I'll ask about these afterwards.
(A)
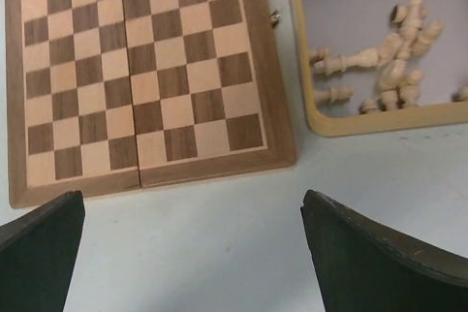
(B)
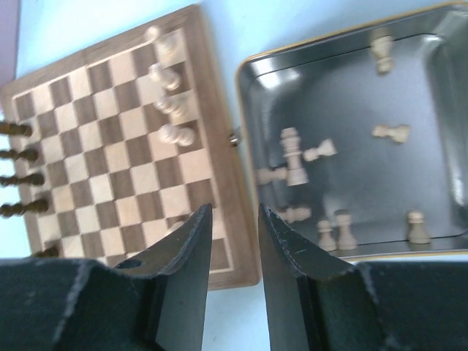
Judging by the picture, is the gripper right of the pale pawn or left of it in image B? left
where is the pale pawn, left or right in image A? right
